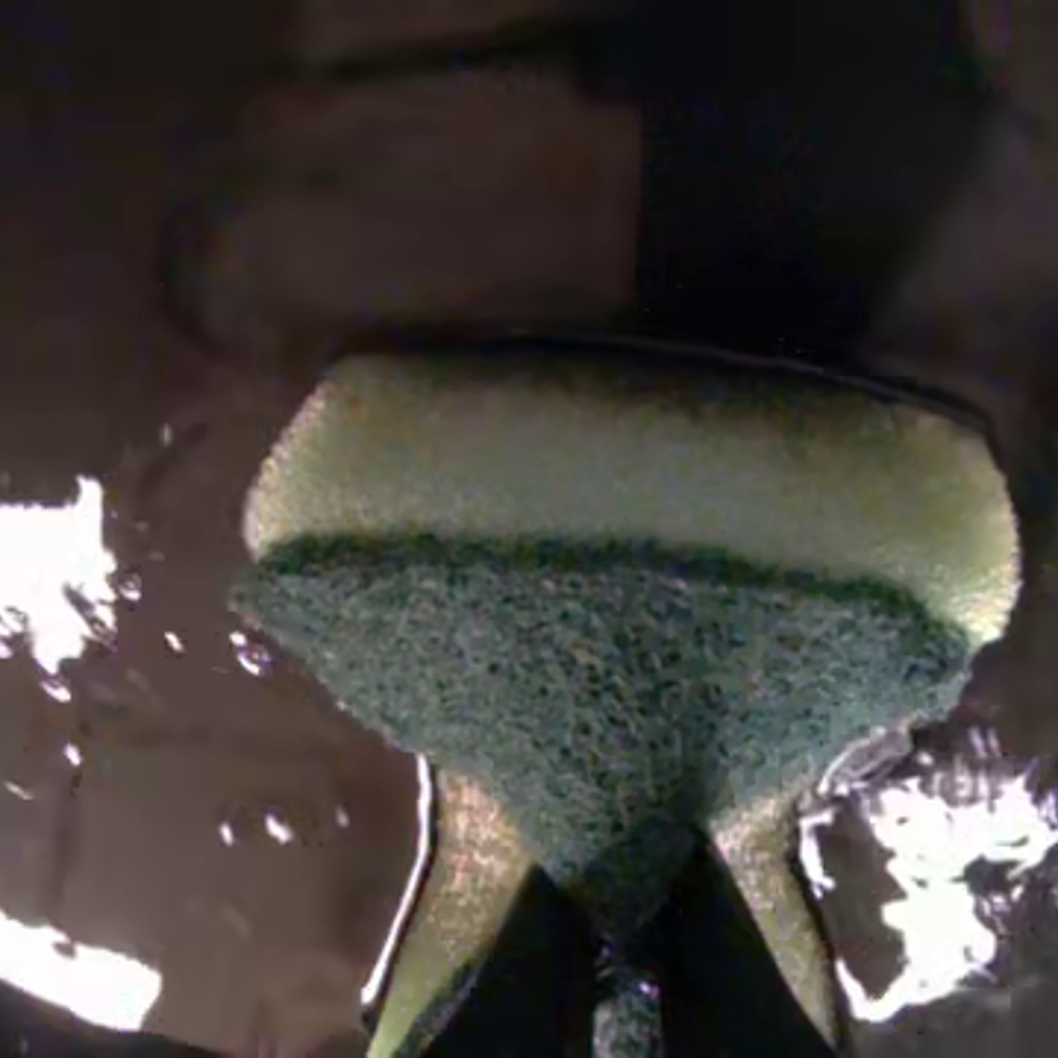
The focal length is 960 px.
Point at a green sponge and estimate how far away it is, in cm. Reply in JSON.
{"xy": [630, 574], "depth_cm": 7.5}
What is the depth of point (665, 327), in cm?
8.5
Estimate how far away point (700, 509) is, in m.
0.077
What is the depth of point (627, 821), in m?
0.086
